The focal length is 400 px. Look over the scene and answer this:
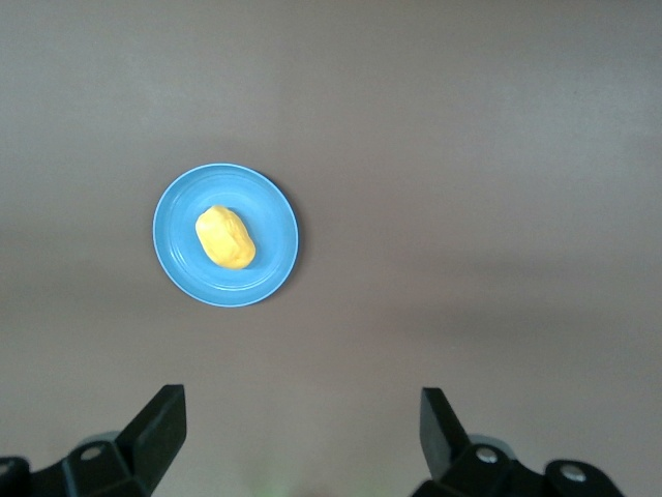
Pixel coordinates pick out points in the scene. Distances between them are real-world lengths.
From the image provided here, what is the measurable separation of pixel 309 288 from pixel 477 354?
26.7 centimetres

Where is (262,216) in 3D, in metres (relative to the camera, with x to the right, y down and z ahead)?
(-0.098, -0.046, 0.553)

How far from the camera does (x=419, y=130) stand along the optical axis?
53.2cm

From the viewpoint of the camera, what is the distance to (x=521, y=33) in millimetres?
505

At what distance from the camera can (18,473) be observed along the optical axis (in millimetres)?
99

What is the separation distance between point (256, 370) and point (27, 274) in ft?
1.199

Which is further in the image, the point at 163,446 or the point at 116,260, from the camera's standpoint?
the point at 116,260

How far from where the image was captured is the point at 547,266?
56.3 cm

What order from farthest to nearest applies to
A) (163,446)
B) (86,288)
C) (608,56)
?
(86,288) > (608,56) > (163,446)

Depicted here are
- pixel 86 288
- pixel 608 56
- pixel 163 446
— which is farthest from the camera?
pixel 86 288

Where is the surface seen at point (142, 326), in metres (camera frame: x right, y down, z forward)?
(-0.288, 0.115, 0.599)

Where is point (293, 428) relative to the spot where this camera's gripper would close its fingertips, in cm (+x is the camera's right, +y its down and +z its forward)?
(-5.3, 22.0, 46.3)

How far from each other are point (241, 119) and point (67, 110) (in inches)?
9.32

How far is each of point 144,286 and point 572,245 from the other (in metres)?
0.616

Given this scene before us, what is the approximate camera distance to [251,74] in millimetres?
522

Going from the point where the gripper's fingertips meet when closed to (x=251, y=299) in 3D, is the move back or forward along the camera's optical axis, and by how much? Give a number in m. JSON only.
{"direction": "forward", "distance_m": 0.399}

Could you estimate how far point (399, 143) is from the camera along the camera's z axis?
0.536 metres

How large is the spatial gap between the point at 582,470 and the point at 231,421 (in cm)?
61.6

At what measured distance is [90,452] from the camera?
105 mm

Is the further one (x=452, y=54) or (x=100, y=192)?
(x=100, y=192)

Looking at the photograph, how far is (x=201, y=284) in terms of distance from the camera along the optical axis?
0.570 m

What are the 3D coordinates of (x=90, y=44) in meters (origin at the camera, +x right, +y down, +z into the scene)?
(-0.318, -0.269, 0.518)

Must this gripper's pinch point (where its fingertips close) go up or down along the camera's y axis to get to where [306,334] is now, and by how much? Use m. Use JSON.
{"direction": "down", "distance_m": 0.066}

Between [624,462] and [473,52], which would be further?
[624,462]

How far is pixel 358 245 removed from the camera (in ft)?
1.853

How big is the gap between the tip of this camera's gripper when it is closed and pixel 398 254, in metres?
0.418

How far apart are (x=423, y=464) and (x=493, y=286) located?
0.308 metres
